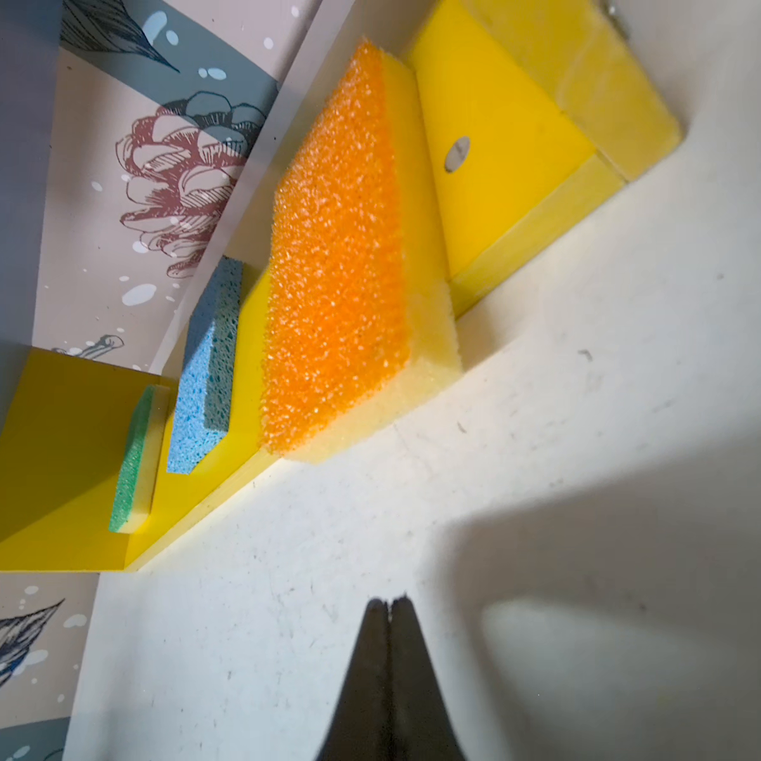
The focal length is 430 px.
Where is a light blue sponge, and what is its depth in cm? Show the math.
Position in the image: (203, 394)
Opposite edges: (195, 467), (223, 258)
Span in pixels = sqrt((223 - 195)^2 + (467 - 258)^2) = 211 px
True span: about 12.8 cm
Depth = focal length * true span / span in pixels = 430 * 12.8 / 211 = 26.1 cm
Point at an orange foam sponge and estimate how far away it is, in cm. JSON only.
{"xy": [360, 331], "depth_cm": 10.5}
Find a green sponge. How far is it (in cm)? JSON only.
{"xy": [140, 466], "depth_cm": 37.3}
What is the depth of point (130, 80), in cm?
40.5
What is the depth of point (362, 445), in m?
0.150
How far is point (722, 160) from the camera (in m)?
0.076
